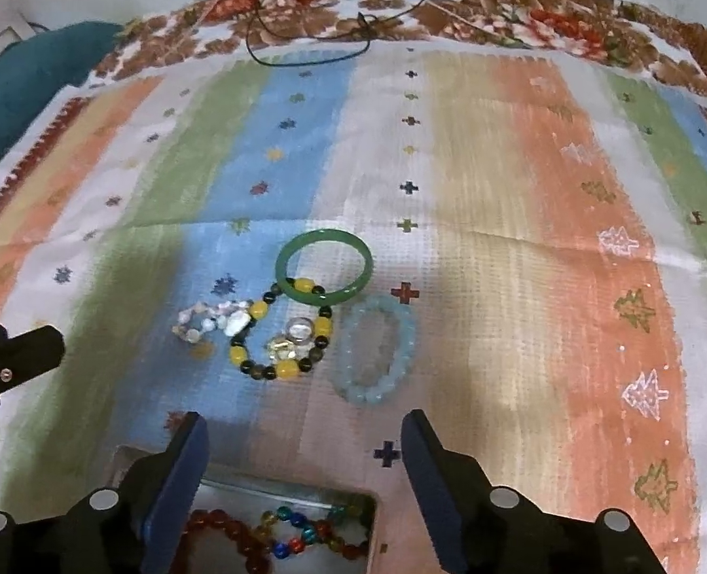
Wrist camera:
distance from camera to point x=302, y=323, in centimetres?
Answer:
28.0
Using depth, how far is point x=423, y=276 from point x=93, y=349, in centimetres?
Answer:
27.1
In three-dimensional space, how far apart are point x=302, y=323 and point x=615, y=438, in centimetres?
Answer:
23.3
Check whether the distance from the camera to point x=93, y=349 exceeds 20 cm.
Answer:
Yes
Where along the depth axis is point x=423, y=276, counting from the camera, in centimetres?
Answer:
29.3
